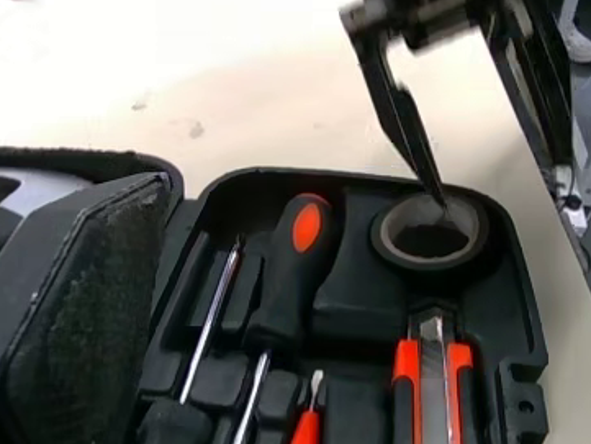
- closer one (the spot at (328, 394), the spot at (143, 233)): spot at (143, 233)
- the spot at (41, 351) → the spot at (143, 233) length (cm): 3
- true distance the spot at (578, 274) to the spot at (328, 394) (cm): 15
